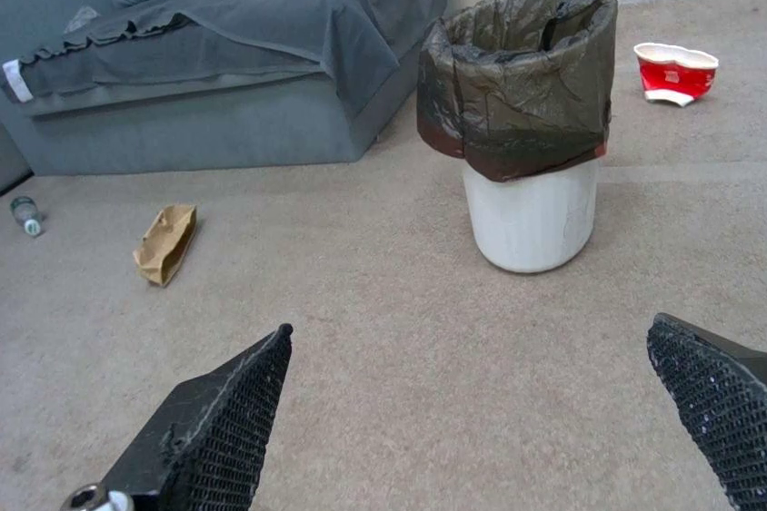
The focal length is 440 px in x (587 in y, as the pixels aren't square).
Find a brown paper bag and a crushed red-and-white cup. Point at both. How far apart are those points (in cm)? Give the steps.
Brown paper bag: pixel (165, 243), depth ≈ 100.2 cm
Crushed red-and-white cup: pixel (675, 73), depth ≈ 93.9 cm
Offset in the image plane ≈ 116.3 cm
Depth offset = 100.2 - 93.9 = 6.3 cm
Distance = sqrt(offset in the image plane^2 + depth offset^2) = sqrt(116.3^2 + 6.3^2) = 116.5 cm
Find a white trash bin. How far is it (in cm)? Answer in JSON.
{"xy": [532, 219], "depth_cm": 66.1}
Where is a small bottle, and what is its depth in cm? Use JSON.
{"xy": [26, 216], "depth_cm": 130.4}
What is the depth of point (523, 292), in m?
0.686
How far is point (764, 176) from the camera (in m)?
0.736
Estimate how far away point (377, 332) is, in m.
0.701
